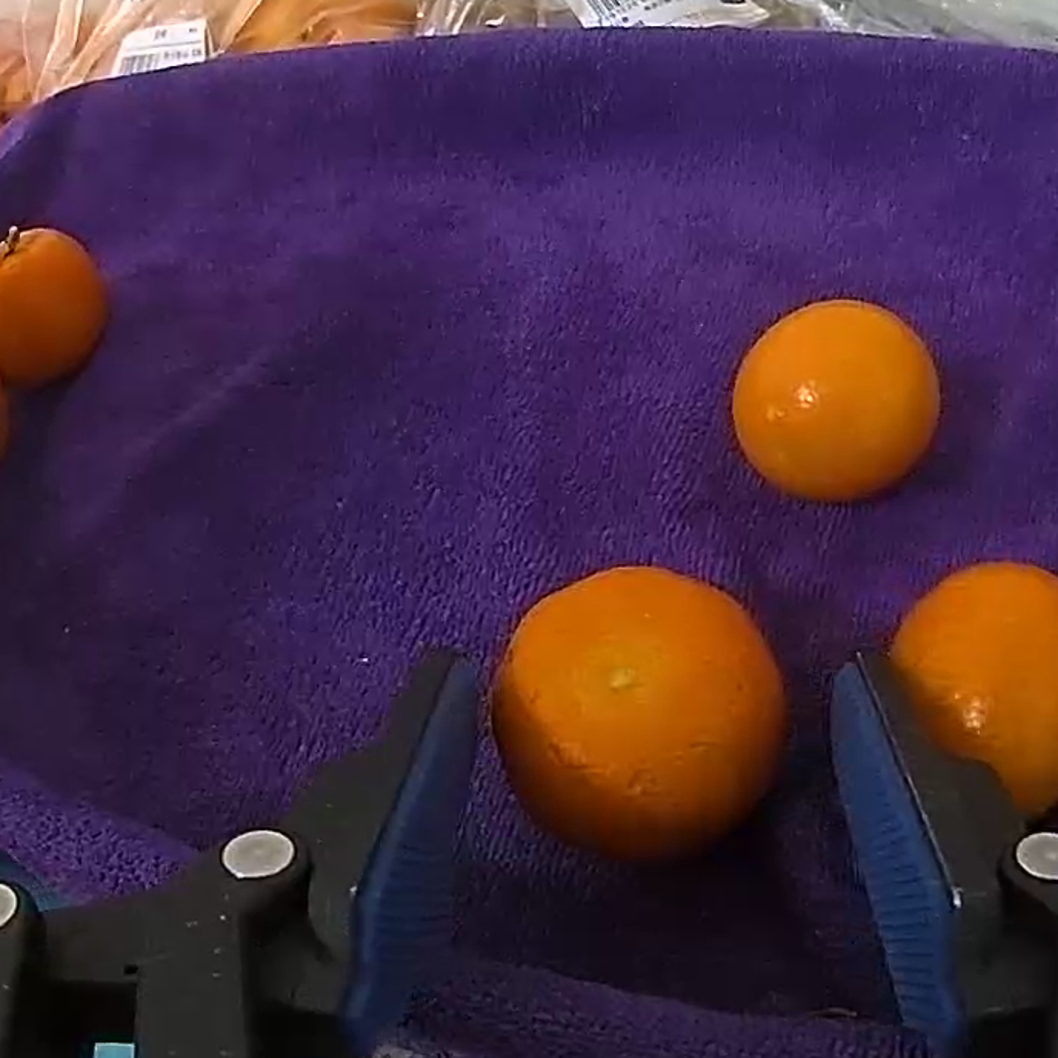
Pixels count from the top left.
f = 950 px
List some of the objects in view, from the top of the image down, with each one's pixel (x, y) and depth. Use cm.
orange fruit: [837, 400]; 14.3 cm
orange fruit: [638, 711]; 10.8 cm

